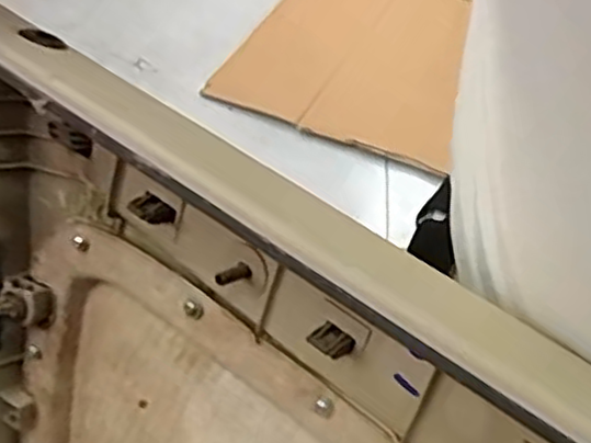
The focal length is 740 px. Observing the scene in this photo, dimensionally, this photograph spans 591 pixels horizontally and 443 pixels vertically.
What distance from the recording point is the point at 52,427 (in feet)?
1.458

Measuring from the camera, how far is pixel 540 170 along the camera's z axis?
9.38 inches

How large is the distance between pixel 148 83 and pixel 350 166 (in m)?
0.324

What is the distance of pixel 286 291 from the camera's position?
12.79 inches

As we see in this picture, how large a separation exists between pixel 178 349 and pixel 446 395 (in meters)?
0.154

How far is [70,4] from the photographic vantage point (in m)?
1.244

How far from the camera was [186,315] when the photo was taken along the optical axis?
365mm

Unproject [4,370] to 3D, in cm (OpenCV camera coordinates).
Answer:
(-15.2, 8.3, 44.7)

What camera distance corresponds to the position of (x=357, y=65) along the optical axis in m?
1.010

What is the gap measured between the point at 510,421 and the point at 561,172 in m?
0.100

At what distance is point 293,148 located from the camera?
3.149 feet

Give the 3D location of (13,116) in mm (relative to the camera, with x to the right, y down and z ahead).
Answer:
(-138, -52, 428)

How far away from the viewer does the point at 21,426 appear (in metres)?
0.445

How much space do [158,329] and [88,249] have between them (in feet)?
0.176

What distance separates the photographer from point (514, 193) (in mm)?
256

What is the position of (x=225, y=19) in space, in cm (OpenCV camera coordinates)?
(-9.1, -29.7, 116.6)

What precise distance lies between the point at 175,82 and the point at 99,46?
0.514ft

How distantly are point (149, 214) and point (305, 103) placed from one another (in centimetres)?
66.4
